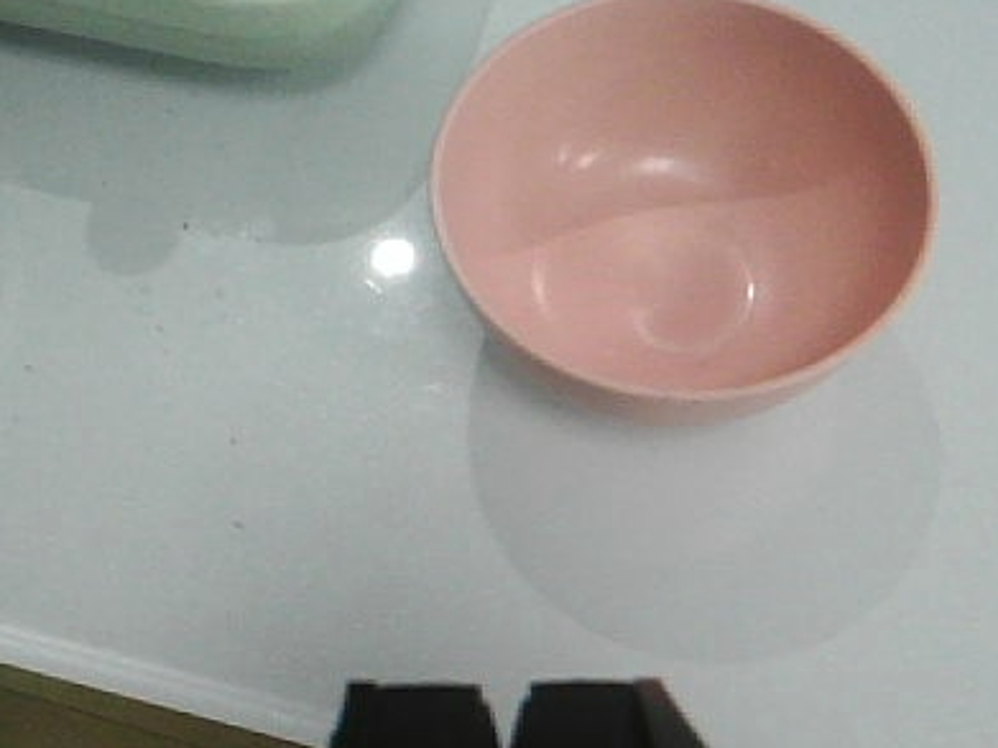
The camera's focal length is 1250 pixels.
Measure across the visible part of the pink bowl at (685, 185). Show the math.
True size ≈ 13.1 cm
Opposite edges: (435, 199), (932, 199)
Size in pixels = 932 − 435 = 497 px
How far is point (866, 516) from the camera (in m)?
0.354
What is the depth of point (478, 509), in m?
0.359
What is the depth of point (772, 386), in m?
0.309
